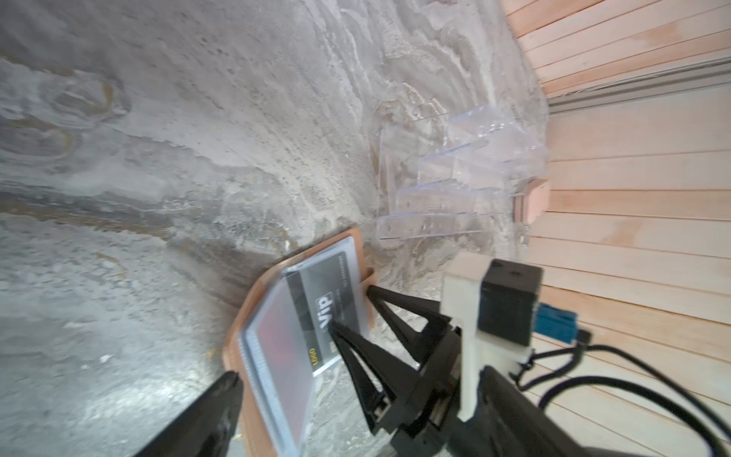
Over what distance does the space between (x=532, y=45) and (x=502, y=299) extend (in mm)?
595

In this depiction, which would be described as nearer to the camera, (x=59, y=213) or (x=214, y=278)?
(x=59, y=213)

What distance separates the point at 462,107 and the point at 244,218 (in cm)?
31.4

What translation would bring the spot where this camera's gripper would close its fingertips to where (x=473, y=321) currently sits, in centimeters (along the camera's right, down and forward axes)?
(6.0, -0.7, 4.0)

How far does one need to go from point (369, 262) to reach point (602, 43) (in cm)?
61.6

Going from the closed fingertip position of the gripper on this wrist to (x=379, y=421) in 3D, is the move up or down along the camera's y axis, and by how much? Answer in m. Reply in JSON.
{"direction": "down", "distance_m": 0.060}

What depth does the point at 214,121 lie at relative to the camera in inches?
5.90

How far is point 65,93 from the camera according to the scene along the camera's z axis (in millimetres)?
111

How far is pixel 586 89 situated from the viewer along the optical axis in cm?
61.3

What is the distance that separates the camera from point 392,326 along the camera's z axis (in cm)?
22.9

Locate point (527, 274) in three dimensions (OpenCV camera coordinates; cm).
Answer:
(8.7, 2.0, 13.2)

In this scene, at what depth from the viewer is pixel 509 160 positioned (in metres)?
0.48

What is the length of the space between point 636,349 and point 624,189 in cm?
33.6

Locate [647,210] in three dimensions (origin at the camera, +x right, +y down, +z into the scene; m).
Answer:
(0.635, -0.051, 0.563)

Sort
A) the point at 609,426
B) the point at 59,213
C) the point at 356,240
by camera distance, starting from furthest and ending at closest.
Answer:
the point at 609,426
the point at 356,240
the point at 59,213

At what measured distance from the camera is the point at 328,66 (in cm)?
19.7

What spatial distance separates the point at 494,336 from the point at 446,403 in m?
0.06

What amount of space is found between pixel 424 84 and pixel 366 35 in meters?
0.09

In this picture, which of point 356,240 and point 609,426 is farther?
point 609,426

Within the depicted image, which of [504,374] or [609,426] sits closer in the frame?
[504,374]

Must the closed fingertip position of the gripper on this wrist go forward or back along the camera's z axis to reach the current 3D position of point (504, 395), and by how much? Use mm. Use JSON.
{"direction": "back", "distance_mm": 18}

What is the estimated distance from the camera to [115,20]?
0.12 meters

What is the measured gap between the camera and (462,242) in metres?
0.39

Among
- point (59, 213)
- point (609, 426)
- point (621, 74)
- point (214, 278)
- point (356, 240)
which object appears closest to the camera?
point (59, 213)

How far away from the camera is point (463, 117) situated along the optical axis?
350mm

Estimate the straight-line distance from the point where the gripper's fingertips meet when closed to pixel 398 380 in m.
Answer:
0.08

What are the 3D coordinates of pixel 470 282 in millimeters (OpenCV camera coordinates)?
(57, 23, 132)
